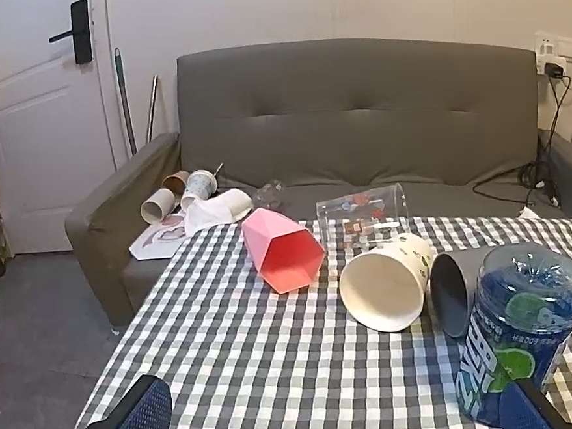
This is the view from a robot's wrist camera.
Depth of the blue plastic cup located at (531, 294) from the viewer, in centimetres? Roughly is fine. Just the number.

20

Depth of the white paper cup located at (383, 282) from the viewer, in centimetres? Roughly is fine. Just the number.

33

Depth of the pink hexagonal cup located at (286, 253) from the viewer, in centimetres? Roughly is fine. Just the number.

38

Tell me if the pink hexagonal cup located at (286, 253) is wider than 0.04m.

yes

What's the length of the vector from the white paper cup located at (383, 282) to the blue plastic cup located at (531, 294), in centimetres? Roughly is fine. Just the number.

14

